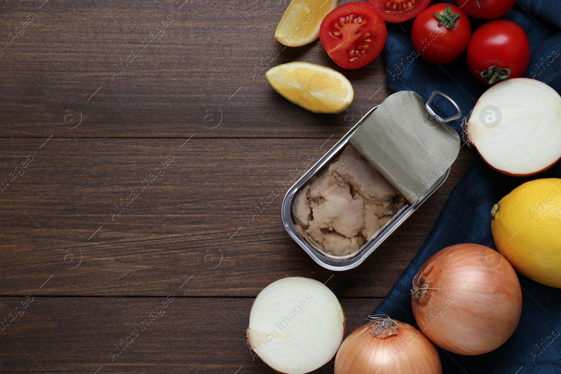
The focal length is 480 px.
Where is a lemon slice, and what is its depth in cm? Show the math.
Position in the image: (312, 87)
Opposite edges: (265, 73), (352, 98)
Size in the image = √((352 - 265)² + (98 - 73)²) = 91 px
Physical size ≈ 5.9 cm
Distance = focal length · physical size / size in the image = 480 · 5.9 / 91 = 31.1 cm
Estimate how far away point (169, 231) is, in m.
0.324
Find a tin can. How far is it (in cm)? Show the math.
Position in the image: (385, 229)
Opposite edges: (304, 249), (457, 104)
Size in the image = √((457 - 304)² + (249 - 104)²) = 211 px
Physical size ≈ 12.8 cm
Distance = focal length · physical size / size in the image = 480 · 12.8 / 211 = 29.1 cm
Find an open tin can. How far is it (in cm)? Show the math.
Position in the image: (381, 169)
Opposite edges: (307, 253), (445, 95)
Size in the image = √((445 - 307)² + (253 - 95)²) = 210 px
Physical size ≈ 12.7 cm
Distance = focal length · physical size / size in the image = 480 · 12.7 / 210 = 29.0 cm
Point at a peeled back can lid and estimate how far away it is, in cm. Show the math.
Position in the image: (408, 142)
Opposite edges: (377, 109), (439, 177)
Size in the image = √((439 - 377)² + (177 - 109)²) = 92 px
Physical size ≈ 5.5 cm
Distance = focal length · physical size / size in the image = 480 · 5.5 / 92 = 28.7 cm
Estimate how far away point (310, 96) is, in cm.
31.3
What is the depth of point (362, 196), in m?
0.300
